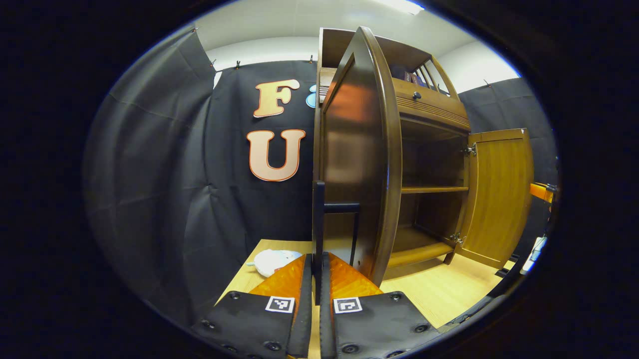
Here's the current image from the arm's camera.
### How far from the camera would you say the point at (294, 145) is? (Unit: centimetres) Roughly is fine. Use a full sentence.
The point at (294, 145) appears at a camera distance of 76 centimetres.

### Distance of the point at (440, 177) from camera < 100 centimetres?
yes

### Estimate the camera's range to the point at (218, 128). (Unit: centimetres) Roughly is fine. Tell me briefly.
The point at (218, 128) is at a depth of 75 centimetres.

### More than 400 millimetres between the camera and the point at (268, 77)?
yes

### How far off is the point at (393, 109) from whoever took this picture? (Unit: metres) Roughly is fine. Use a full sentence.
From the viewpoint of this photo, the point at (393, 109) is 0.11 metres away.

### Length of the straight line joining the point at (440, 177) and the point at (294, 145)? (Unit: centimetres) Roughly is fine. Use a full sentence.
The vector from the point at (440, 177) to the point at (294, 145) has a length of 70 centimetres.

